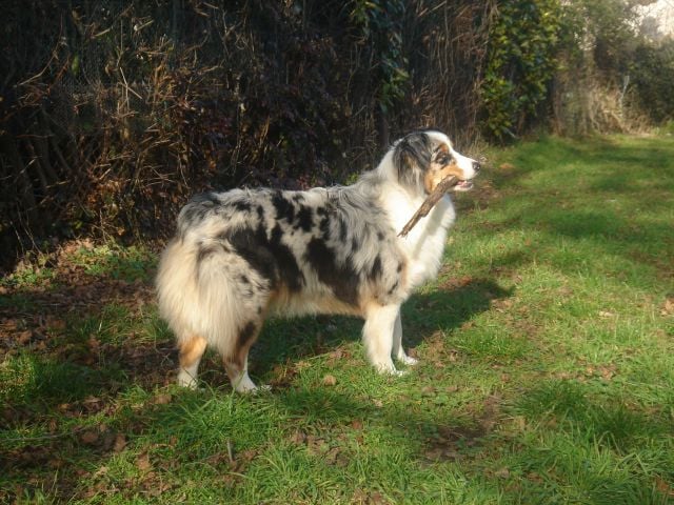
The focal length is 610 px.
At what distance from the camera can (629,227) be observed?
24.5 ft

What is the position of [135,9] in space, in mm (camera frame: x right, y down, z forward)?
(-1872, -2253, 5691)

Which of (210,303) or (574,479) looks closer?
(574,479)

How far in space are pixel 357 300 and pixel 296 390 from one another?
0.74 meters

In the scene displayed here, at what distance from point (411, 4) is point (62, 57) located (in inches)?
241

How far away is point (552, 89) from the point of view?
14.3 meters

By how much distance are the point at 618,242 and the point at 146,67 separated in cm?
533

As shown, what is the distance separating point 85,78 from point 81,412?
3.19 meters

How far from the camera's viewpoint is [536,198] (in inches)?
359

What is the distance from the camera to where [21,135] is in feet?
17.2

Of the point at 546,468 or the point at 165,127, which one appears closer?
the point at 546,468

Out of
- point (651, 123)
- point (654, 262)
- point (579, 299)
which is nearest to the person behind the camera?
point (579, 299)

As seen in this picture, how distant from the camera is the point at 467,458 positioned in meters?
3.27

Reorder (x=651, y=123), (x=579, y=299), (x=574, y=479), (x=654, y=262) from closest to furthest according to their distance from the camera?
(x=574, y=479) → (x=579, y=299) → (x=654, y=262) → (x=651, y=123)

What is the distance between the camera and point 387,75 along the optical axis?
9.01m

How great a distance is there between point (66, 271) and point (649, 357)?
4848mm

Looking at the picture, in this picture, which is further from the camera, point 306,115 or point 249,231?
point 306,115

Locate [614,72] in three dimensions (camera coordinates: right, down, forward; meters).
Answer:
(7.07, -4.60, 15.62)

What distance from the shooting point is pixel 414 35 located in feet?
33.0

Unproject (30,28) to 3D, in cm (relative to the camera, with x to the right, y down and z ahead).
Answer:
(-257, -187, 513)

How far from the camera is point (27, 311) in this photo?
4.86m

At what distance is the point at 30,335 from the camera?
4398 millimetres

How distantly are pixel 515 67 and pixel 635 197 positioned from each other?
4778 mm
